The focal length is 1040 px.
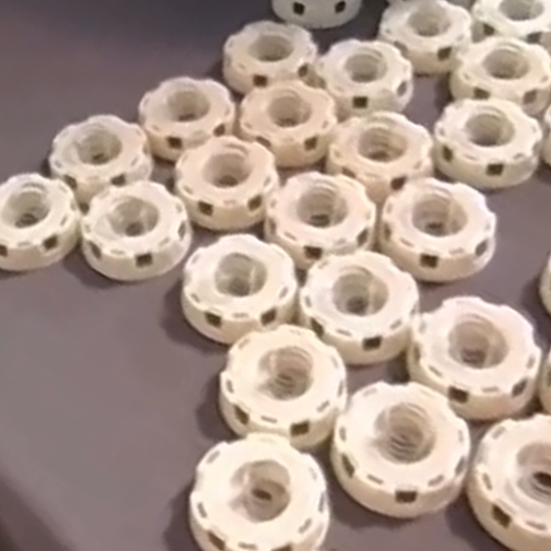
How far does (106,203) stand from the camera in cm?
64.4

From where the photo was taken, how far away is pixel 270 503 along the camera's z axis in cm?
52.0

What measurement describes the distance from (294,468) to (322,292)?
115 mm

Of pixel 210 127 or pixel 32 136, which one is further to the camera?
pixel 32 136

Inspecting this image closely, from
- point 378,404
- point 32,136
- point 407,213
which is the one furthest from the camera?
point 32,136

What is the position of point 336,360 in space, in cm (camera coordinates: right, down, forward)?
(3.2, 4.5, 57.0)

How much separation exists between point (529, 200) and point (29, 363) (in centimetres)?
32.9

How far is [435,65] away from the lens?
29.21 inches

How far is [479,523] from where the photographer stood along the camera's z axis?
0.526 metres

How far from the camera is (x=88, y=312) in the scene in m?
0.627

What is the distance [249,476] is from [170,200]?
200 millimetres

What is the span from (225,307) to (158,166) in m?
0.140

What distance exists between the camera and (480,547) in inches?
20.63

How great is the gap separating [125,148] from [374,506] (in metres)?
0.292

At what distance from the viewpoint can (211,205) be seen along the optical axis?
0.651 meters

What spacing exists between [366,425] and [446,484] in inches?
1.88

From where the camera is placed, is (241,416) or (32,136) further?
(32,136)

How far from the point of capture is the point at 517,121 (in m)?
0.680

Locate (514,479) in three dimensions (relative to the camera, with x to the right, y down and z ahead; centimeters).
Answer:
(11.4, 9.7, 52.7)

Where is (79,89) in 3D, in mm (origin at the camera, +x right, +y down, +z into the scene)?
(-159, -150, 825)

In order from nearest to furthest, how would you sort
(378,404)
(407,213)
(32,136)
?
(378,404) < (407,213) < (32,136)

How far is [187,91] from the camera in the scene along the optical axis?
711mm
